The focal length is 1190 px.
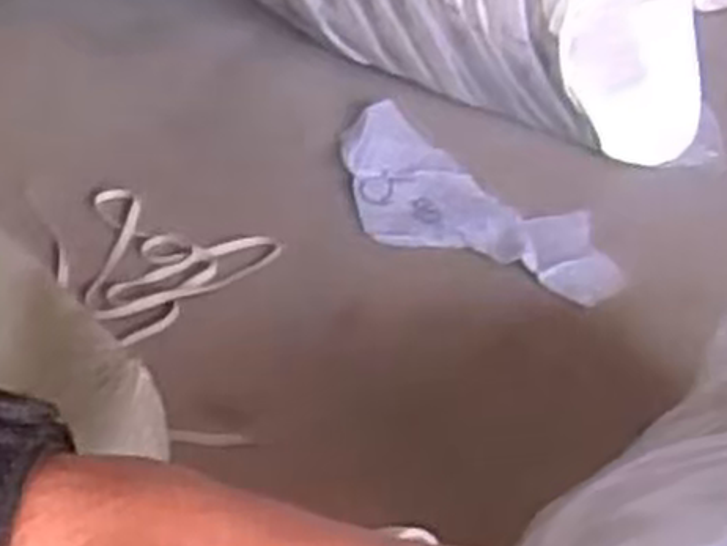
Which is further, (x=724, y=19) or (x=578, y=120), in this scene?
(x=724, y=19)

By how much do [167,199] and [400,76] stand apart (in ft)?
0.87

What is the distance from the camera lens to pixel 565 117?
41.97 inches

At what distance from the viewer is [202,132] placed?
113.7 centimetres

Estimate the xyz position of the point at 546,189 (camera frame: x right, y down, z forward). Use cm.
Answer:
(16.9, -7.7, 108.7)

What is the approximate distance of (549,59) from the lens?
103.2 centimetres

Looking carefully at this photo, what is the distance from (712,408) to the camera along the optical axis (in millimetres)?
723

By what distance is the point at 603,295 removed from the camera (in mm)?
956

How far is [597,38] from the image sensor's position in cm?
102.9

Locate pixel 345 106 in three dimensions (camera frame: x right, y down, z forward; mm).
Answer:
(-18, -163, 1162)

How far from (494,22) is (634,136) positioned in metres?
0.17

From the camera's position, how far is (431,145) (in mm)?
1107

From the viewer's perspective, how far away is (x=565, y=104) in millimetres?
1053

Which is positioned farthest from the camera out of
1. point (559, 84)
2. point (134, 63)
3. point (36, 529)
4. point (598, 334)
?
point (134, 63)

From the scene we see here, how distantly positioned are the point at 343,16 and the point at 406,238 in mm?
255

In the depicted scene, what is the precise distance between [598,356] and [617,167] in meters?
0.23

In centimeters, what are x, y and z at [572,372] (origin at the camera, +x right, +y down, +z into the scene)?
(16.4, 7.8, 93.2)

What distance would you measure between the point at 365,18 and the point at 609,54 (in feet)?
0.79

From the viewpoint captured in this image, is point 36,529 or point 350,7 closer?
point 36,529

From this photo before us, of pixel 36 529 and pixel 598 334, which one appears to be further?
pixel 598 334

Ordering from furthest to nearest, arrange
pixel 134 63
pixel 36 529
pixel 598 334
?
1. pixel 134 63
2. pixel 598 334
3. pixel 36 529

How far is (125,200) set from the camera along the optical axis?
105.7 cm

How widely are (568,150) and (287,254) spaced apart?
0.28 meters
